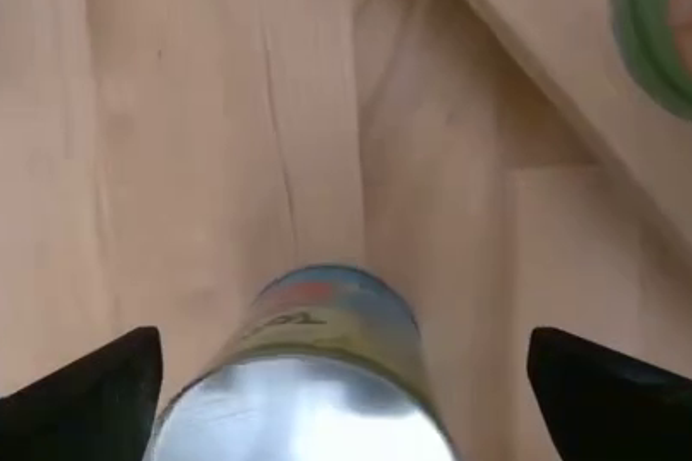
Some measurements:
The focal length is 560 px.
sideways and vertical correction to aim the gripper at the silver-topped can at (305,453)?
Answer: 1.0 centimetres left; 1.8 centimetres down.
